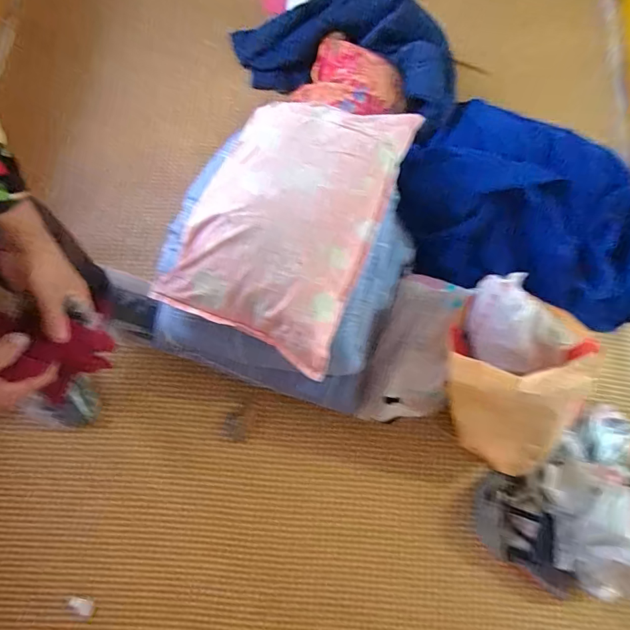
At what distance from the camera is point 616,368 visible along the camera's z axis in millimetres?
995

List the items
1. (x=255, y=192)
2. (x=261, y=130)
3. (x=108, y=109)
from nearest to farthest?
1. (x=255, y=192)
2. (x=261, y=130)
3. (x=108, y=109)

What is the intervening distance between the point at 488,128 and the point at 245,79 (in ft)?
2.35

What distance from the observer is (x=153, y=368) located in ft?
3.24

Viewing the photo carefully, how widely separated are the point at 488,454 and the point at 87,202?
3.756 ft

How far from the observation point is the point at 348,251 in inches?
30.50

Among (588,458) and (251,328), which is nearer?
(251,328)

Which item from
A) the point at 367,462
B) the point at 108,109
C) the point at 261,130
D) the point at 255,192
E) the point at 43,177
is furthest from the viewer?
the point at 108,109

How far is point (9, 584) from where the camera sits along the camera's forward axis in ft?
2.89

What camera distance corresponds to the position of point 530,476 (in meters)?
0.92

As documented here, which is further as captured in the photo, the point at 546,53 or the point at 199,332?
the point at 546,53

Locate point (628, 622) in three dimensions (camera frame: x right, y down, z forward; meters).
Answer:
(0.639, 0.626, 0.872)

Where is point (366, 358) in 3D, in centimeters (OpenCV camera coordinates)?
(10.6, 8.9, 88.8)

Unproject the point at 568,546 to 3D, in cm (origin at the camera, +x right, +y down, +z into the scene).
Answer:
(51.8, 47.3, 87.6)

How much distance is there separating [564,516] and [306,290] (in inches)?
28.27

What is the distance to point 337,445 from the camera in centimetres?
98.4

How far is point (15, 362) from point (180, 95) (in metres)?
1.07

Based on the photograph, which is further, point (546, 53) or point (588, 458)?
point (546, 53)

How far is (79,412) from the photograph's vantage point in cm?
94.8

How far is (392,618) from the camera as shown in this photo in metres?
0.90

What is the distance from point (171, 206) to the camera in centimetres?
116.3

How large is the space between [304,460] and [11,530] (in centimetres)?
64.1

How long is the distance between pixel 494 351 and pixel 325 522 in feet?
1.73
